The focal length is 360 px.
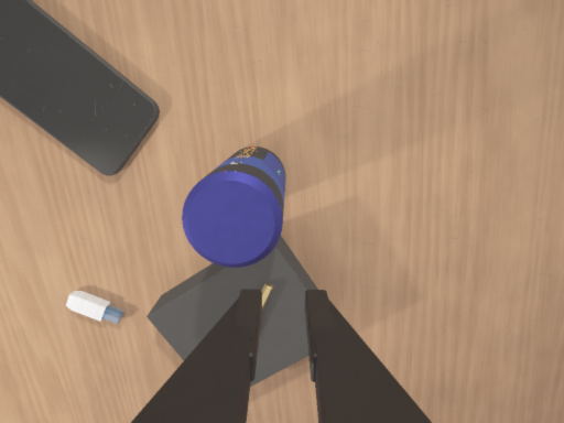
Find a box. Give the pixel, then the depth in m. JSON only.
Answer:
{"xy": [221, 288], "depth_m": 0.302}

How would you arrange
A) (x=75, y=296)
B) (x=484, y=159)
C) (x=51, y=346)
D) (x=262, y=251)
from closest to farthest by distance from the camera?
1. (x=262, y=251)
2. (x=484, y=159)
3. (x=75, y=296)
4. (x=51, y=346)

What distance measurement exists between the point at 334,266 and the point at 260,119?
147mm

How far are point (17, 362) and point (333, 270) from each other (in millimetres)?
338

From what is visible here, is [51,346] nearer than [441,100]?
No

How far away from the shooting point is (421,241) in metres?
0.329

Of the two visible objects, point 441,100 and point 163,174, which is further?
point 163,174

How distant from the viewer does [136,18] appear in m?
0.284

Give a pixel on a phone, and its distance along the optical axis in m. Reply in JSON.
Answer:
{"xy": [71, 88], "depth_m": 0.292}

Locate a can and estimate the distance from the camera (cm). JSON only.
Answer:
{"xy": [237, 208], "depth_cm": 18.5}

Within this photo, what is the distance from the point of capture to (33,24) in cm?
27.9

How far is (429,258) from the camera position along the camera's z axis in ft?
1.092

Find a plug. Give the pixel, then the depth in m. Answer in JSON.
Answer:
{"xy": [94, 306], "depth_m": 0.342}

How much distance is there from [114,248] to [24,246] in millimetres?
84

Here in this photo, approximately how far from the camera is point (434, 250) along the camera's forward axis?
1.085 feet

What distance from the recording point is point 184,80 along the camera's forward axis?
0.296 metres

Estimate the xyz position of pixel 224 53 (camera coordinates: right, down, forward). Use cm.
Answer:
(-4.6, -12.6, 28.9)

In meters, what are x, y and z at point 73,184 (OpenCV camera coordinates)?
(-0.184, -0.024, 0.322)

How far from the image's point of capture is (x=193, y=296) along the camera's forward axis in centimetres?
30.5

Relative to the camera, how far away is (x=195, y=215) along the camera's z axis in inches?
7.33

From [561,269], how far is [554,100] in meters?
0.152
